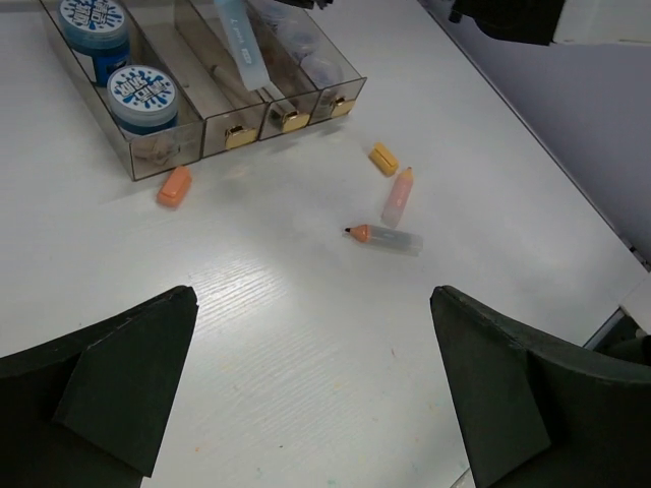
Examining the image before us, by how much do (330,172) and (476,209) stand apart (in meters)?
0.227

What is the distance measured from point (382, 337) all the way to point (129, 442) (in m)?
0.351

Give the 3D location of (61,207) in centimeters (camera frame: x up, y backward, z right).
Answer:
(4.0, -37.3, -25.3)

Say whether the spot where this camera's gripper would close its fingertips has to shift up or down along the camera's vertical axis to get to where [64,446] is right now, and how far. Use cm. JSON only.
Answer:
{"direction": "down", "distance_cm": 2.2}

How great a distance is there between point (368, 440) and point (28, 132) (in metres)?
0.452

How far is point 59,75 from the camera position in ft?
1.436

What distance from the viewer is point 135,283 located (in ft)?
1.200

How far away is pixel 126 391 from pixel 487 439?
0.092 metres

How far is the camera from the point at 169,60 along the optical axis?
1.649ft

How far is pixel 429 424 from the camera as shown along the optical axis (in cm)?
40.4

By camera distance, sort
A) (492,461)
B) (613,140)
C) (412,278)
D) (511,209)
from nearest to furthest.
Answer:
(492,461) < (412,278) < (511,209) < (613,140)

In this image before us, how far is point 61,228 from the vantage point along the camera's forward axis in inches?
14.36

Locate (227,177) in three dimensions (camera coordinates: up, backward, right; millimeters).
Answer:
(83, -455, -116)

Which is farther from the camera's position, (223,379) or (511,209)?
(511,209)

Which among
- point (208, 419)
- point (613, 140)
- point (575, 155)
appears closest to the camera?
point (208, 419)

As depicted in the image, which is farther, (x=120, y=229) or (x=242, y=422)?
(x=120, y=229)

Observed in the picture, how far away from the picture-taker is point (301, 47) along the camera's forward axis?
536 millimetres

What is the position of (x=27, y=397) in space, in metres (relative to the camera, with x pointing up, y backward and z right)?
(-0.025, -0.068, -0.052)

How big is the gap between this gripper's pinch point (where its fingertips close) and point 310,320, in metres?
0.268

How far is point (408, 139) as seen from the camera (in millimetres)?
598

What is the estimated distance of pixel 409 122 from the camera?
2.024ft

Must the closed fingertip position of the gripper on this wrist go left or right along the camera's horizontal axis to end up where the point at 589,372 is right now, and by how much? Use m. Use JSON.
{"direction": "right", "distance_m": 0.050}

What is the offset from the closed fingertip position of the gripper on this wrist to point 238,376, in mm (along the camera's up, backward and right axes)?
(-99, -211, -76)

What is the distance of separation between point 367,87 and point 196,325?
1.476 feet

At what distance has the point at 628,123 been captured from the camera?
664 millimetres

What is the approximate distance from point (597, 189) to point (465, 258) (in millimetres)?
402
